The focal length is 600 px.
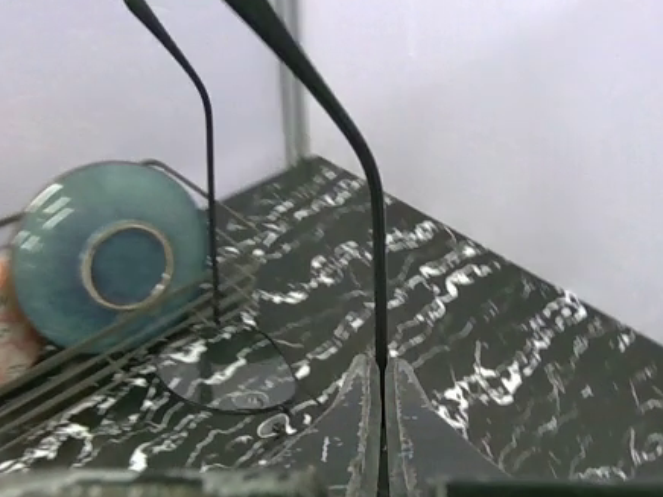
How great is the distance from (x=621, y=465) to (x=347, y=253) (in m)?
0.441

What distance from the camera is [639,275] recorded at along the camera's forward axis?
676 mm

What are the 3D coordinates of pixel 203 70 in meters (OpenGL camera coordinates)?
(-0.188, 0.262, -0.917)

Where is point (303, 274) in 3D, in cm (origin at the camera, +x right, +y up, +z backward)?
(-3.6, -3.5, -80.7)

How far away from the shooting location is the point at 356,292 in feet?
2.552

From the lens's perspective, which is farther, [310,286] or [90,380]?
[310,286]

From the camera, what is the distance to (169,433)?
2.021 feet

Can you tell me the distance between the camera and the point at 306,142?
41.46 inches

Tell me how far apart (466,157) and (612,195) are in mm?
209

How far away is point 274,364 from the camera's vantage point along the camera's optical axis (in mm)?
687

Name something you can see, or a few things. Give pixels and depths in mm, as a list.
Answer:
- teal plate (110, 256): 642 mm

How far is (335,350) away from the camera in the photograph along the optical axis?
701 millimetres

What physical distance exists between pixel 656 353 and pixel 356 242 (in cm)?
42.1

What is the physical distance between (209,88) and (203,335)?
40.7 cm

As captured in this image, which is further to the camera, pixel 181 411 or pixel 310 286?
pixel 310 286

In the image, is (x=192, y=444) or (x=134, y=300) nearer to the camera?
(x=192, y=444)

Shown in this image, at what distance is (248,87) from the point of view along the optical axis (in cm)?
98.5

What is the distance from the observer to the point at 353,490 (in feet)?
0.219
